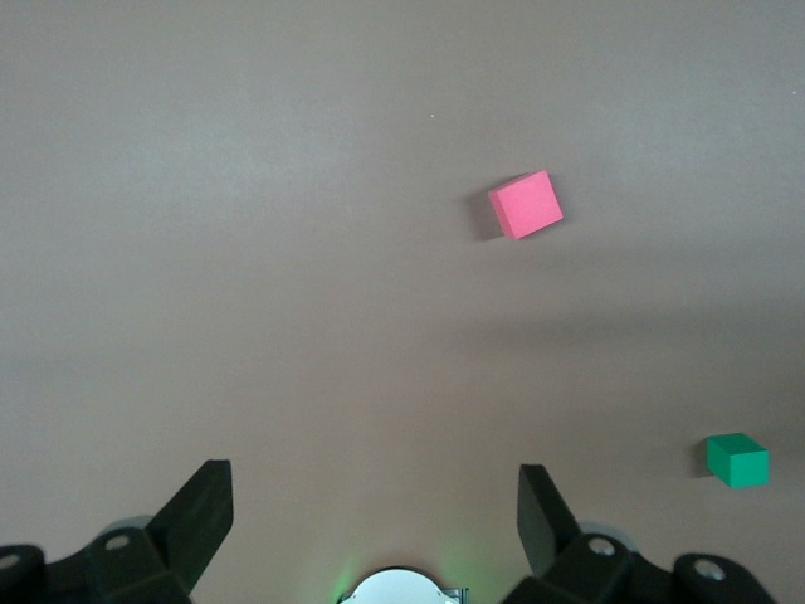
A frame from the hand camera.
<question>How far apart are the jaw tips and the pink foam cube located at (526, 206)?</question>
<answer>447 millimeters</answer>
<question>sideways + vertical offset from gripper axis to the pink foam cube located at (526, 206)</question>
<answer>145 millimeters to the right, 141 millimeters up</answer>
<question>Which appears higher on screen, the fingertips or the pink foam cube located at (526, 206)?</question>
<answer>the pink foam cube located at (526, 206)</answer>
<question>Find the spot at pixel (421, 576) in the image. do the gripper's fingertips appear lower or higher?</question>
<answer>higher</answer>
